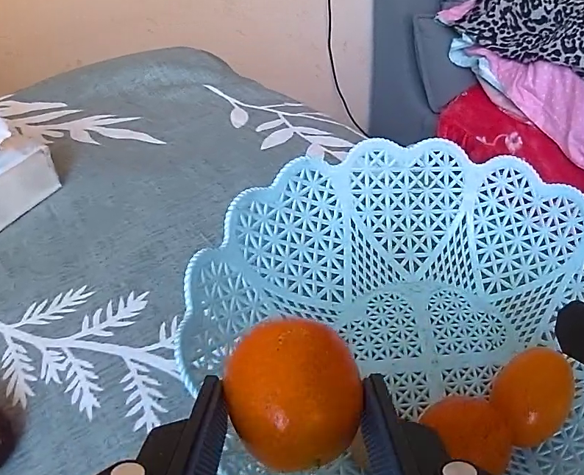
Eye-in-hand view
what's the real distance the spot at (x=108, y=24) to the spot at (x=412, y=42)
No need to be exact. Spell it out.
=> Ninety-two centimetres
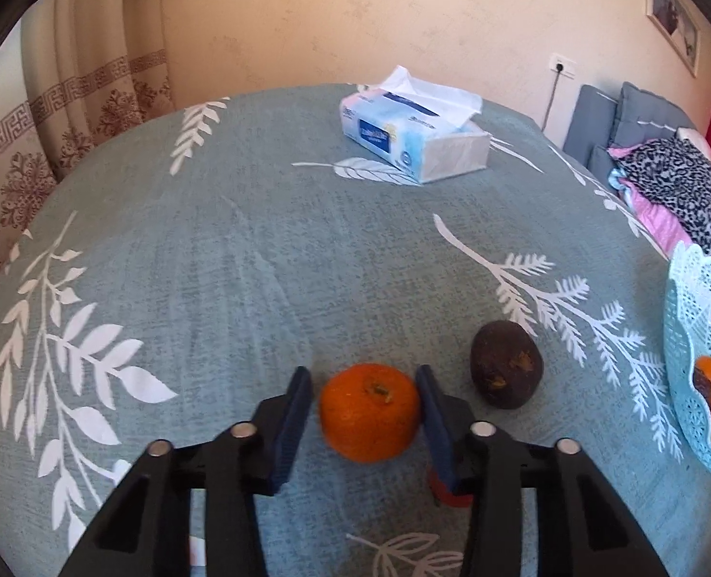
what's the real distance the spot at (x=210, y=426) to the spot at (x=358, y=350)
No need to be exact. Spell it out.
=> Eight centimetres
